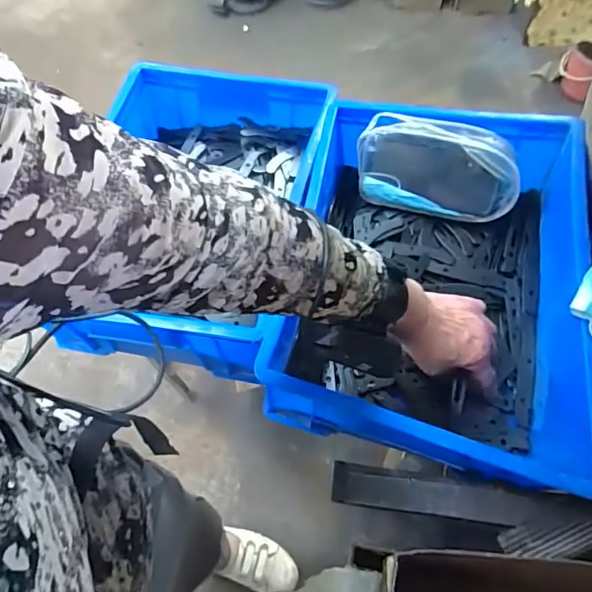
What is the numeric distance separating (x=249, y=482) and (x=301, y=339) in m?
0.80

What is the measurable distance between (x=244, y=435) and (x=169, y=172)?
1104 mm

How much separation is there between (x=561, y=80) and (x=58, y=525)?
6.591 ft

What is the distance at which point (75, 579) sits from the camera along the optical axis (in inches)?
7.16

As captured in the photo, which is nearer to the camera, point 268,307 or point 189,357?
point 268,307

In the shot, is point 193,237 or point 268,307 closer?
point 193,237

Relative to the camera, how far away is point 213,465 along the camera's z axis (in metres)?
1.19

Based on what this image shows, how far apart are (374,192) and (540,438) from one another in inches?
13.73

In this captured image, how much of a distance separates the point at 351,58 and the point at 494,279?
1.67m

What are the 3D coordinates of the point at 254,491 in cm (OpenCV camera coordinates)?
(-11.1, 48.4, 124.8)

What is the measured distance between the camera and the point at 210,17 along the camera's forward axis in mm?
2073

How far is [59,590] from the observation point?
17.1cm

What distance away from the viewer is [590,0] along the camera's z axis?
0.777 feet

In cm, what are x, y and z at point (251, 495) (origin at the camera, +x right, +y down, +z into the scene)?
(-11.9, 49.5, 125.1)

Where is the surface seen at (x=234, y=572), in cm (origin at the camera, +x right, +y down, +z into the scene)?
(-13.2, 56.8, 104.3)

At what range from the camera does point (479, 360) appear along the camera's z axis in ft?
1.61

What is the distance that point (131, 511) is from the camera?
35.7cm

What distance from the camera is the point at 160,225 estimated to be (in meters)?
0.21

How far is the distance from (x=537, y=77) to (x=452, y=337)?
166.4 centimetres

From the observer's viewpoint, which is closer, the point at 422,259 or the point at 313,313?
the point at 313,313

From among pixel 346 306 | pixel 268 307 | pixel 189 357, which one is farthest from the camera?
pixel 189 357

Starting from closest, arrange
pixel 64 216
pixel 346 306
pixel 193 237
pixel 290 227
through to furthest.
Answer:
pixel 64 216, pixel 193 237, pixel 290 227, pixel 346 306

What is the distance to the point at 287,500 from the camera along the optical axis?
3.990 feet
